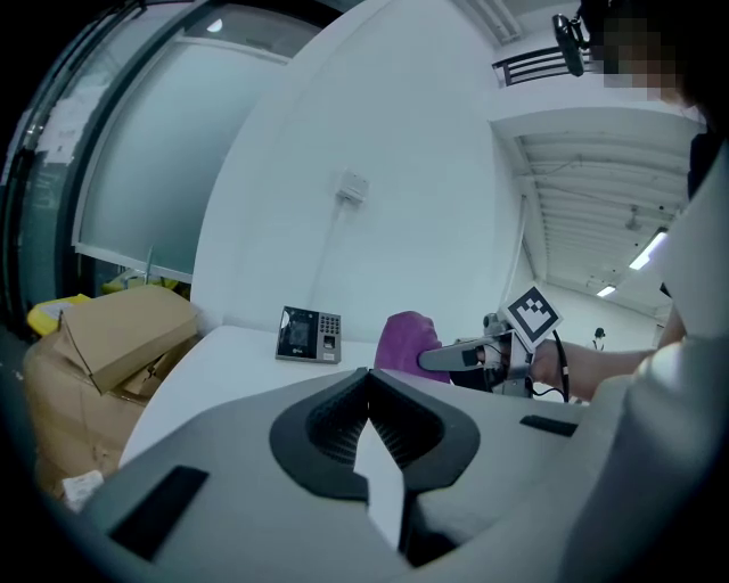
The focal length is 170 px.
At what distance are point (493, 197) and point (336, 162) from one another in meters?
1.256

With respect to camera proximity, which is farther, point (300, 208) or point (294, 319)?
point (300, 208)

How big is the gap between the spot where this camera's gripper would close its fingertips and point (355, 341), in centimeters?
57.2

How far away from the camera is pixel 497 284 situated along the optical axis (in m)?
1.442

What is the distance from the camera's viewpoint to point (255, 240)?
41.0 cm

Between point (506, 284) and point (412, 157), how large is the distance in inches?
71.08

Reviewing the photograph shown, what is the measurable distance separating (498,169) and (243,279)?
1821 millimetres

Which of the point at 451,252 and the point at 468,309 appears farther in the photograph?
the point at 468,309

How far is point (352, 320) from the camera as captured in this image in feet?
2.086

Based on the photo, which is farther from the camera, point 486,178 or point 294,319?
point 486,178

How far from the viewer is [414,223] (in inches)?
26.90

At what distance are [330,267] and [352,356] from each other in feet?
0.949

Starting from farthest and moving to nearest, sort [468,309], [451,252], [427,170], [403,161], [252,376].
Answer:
[468,309] > [451,252] > [427,170] > [403,161] > [252,376]

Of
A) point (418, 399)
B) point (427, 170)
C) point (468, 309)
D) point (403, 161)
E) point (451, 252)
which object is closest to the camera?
point (418, 399)

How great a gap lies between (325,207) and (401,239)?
0.326 metres

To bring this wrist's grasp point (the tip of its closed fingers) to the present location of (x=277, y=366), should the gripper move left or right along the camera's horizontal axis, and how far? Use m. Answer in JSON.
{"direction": "left", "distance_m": 0.203}

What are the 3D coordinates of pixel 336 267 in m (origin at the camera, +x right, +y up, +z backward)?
(-0.099, 0.079, -0.558)

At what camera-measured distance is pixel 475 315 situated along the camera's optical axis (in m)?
1.287

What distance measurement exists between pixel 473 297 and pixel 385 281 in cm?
87.4

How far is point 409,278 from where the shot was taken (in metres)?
0.743

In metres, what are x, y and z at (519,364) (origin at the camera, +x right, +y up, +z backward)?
(0.176, -0.085, -0.149)

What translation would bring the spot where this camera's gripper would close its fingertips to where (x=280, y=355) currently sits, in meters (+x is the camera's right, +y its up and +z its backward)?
(-0.197, -0.090, -0.233)

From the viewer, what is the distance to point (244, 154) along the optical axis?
31.5 cm

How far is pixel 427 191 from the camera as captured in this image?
26.87 inches

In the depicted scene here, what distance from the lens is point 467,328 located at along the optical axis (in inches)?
49.12

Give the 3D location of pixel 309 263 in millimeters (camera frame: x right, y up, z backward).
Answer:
(-175, 84, -508)

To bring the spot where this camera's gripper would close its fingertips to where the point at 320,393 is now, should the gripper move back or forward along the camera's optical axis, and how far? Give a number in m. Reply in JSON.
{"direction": "back", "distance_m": 0.042}
